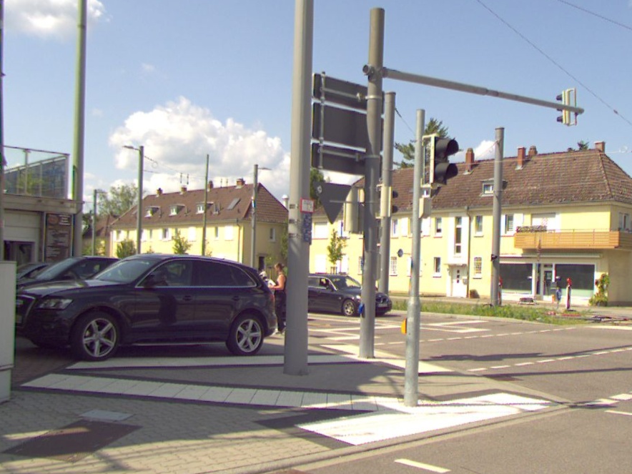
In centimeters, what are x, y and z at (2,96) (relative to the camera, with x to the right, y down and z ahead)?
(-375, -162, 860)

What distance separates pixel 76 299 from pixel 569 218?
133 feet

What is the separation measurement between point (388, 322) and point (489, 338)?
197 inches

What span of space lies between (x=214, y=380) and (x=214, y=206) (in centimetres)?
6714

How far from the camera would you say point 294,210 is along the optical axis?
415 inches

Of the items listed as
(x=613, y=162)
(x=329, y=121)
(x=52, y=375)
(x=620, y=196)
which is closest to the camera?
(x=52, y=375)

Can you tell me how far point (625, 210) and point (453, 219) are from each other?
39.2 ft

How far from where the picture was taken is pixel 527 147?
2050 inches

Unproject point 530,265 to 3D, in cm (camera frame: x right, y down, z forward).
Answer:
(1439, 184, 4741)

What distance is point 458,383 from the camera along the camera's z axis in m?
10.3

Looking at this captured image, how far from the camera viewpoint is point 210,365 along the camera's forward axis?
1064 cm

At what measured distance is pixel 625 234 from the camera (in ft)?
139

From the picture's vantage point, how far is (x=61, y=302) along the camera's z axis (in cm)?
1020

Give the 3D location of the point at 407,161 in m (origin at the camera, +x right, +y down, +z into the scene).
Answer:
(9.35, -7.38, 72.90)

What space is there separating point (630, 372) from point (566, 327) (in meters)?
9.54

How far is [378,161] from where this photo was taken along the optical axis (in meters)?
13.3

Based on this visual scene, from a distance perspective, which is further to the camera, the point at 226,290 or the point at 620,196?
the point at 620,196

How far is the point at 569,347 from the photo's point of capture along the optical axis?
52.1 feet

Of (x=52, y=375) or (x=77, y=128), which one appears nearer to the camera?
(x=52, y=375)

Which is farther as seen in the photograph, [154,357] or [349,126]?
[349,126]

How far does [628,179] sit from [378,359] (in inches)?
1613

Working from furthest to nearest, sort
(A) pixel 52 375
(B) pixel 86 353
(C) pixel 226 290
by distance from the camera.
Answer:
(C) pixel 226 290 → (B) pixel 86 353 → (A) pixel 52 375

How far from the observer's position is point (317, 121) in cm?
1300
